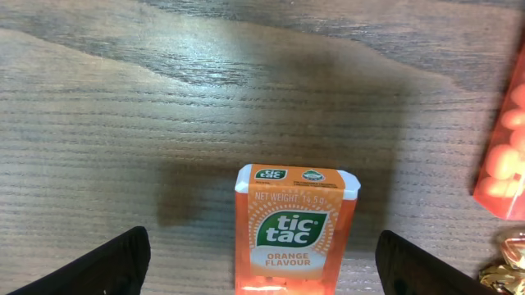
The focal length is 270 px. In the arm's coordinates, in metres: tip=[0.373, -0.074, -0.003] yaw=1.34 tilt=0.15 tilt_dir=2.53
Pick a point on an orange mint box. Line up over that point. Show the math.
Orange mint box: pixel (296, 229)
Going straight down, the gripper lands at: (257, 246)
Error right in the picture ≈ 0.014 m
Error up in the picture ≈ 0.010 m
Picture right, in the arm's axes = (cos(yaw), sin(yaw)) = (cos(1.34), sin(1.34)) = (0.229, 0.973)
Picture up, in the arm's axes = (-sin(yaw), cos(yaw)) = (-0.973, 0.229)
Move = error right · picture right + error up · picture up = 0.014 · (0.229, 0.973) + 0.010 · (-0.973, 0.229) = (-0.007, 0.016) m
Goal = tip + move = (0.373, -0.074) + (-0.007, 0.016) = (0.366, -0.058) m
Length of the move = √((-0.007)² + 0.016²) = 0.017 m
Already lined up (within 0.02 m)? 0.017 < 0.02, so yes
